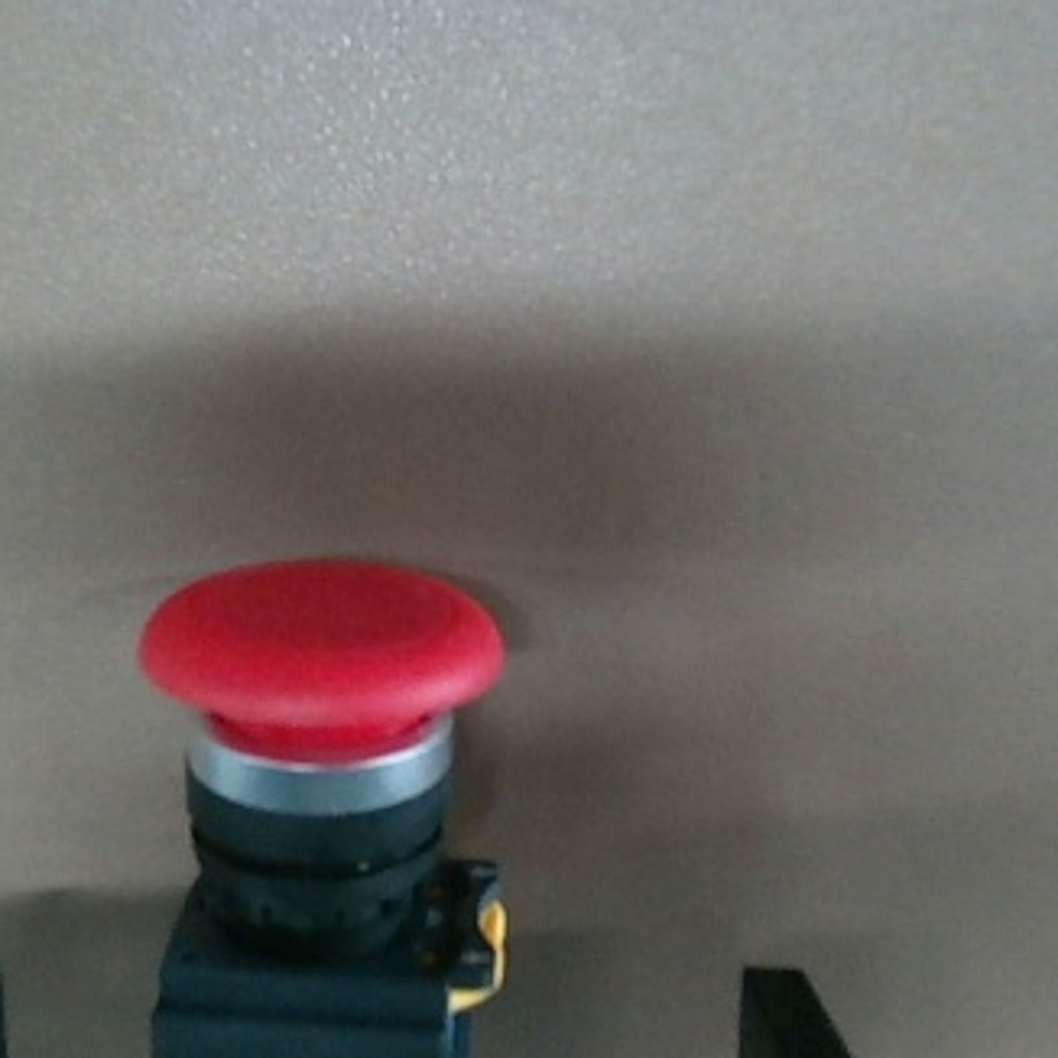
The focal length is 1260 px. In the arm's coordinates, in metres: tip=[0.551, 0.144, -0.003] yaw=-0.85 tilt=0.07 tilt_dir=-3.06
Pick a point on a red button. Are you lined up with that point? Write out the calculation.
Red button: at (316, 663)
Going straight down, the gripper lands at: (383, 997)
Offset right in the image ≈ -0.003 m
Offset up in the image ≈ 0.052 m
Image right, in the arm's axes = (cos(yaw), sin(yaw)) = (cos(-0.85), sin(-0.85)) = (0.660, -0.751)
Image up, in the arm's axes = (-sin(yaw), cos(yaw)) = (0.751, 0.660)
Move = offset right × image right + offset up × image up = -0.003 × (0.660, -0.751) + 0.052 × (0.751, 0.660) = (0.037, 0.037) m
Target = tip + move = (0.551, 0.144) + (0.037, 0.037) = (0.588, 0.181) m
Length of the move = √(0.037² + 0.037²) = 0.052 m
Lined up (within 0.02 m)? 0.052 ≥ 0.02, so no
